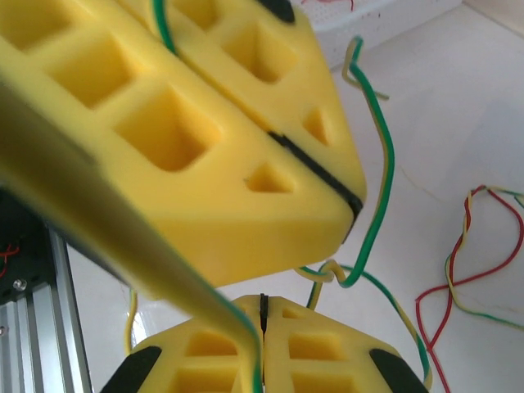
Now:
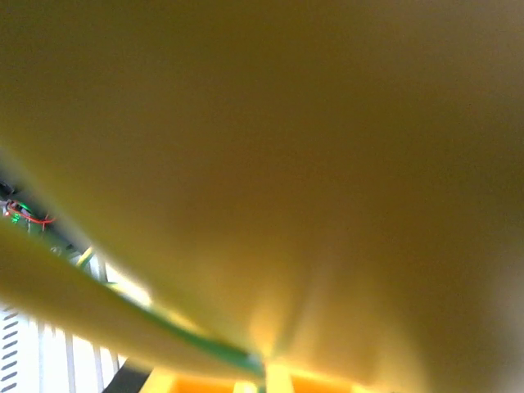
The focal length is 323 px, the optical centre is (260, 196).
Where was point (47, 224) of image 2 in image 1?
[9, 256]
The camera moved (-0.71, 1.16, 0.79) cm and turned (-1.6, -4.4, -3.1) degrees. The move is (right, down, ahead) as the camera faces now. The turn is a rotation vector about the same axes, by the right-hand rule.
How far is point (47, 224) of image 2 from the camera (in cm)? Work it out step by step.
Match in image 1: (9, 256)
Lens distortion: small
Without the rotation = (9, 256) rotated by (1.6, 4.4, 3.1) degrees = (45, 232)
Shift in y = 232 - 224 = 8 px, too small to triangulate
Depth by eye ≈ 39.3 cm
